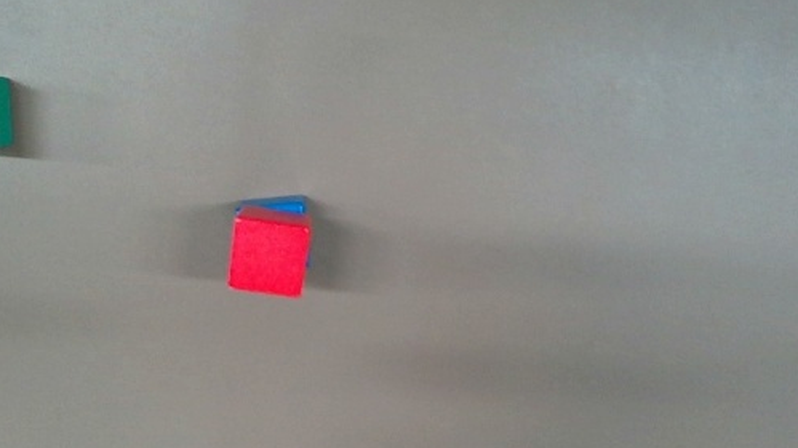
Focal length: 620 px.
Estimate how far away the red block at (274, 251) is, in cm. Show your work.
Physical span ≈ 5.0 cm
Edge pixels: (232, 246), (308, 256)
Span in the image = √((308 − 232)² + (256 − 246)²) = 77 px
Depth = focal length × physical span ÷ span in the image = 620 × 5.0 ÷ 77 = 40.3 cm
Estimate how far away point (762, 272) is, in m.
0.513
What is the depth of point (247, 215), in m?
0.416
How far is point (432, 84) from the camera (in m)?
0.465
